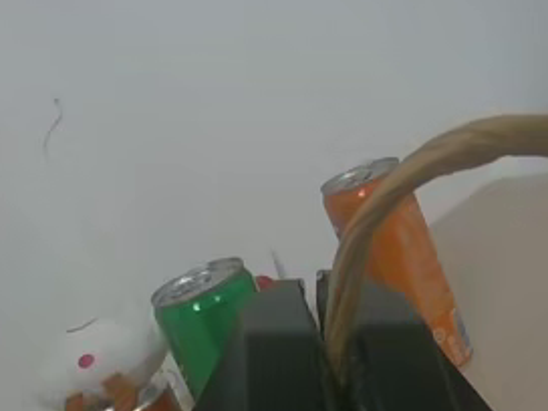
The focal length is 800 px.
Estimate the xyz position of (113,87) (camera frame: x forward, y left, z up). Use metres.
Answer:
(0.640, 0.127, 0.093)

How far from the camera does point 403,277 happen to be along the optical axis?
19.01 inches

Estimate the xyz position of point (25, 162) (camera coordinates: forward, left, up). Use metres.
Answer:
(0.585, 0.182, 0.031)

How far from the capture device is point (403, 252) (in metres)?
0.485

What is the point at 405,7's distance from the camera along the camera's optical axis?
2.729 ft

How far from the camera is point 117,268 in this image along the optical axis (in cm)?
61.3

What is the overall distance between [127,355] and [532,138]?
39.0 cm

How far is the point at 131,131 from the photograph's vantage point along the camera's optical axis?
64.1 centimetres

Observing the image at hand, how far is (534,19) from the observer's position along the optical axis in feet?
3.059

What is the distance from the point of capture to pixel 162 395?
442mm

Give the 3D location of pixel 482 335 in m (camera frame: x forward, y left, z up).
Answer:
(0.532, -0.138, -0.087)

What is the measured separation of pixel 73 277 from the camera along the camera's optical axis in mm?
592

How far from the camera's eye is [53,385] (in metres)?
0.440
